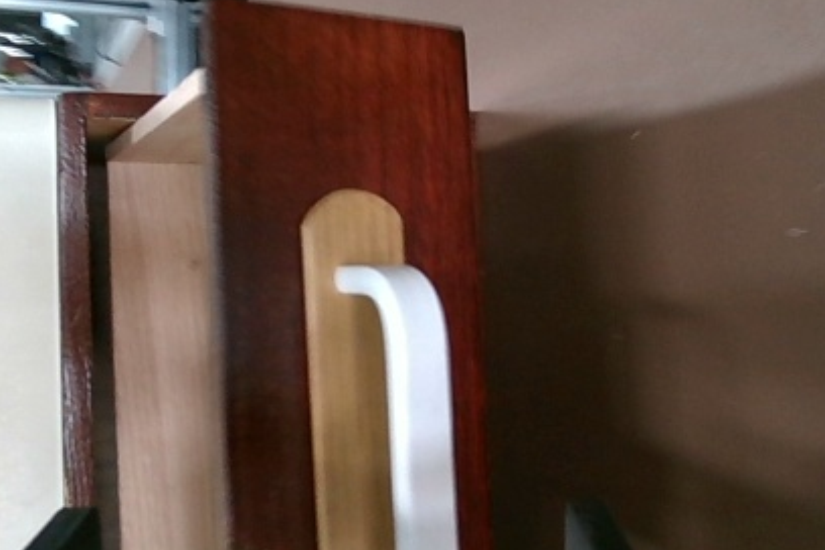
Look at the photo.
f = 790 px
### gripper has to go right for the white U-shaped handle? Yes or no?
yes

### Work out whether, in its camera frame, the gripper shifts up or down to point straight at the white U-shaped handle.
up

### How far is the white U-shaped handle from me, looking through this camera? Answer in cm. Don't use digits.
eighteen centimetres

